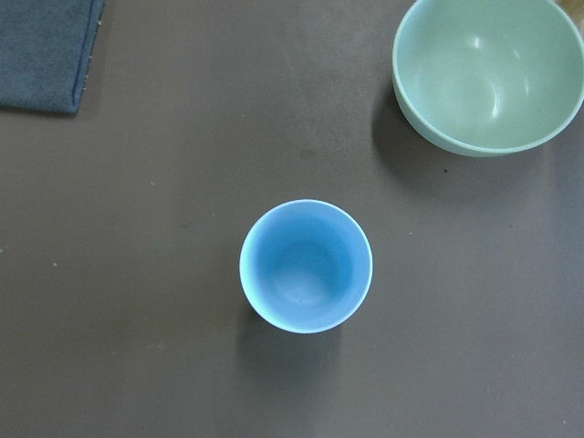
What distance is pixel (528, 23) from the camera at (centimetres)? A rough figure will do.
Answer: 31
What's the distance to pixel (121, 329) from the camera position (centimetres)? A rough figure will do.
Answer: 32
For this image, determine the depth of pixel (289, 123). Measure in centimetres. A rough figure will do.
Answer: 35
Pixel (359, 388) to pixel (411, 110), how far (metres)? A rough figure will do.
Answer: 0.20
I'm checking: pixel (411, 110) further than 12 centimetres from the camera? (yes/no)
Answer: yes
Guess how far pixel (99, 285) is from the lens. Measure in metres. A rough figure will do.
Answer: 0.33
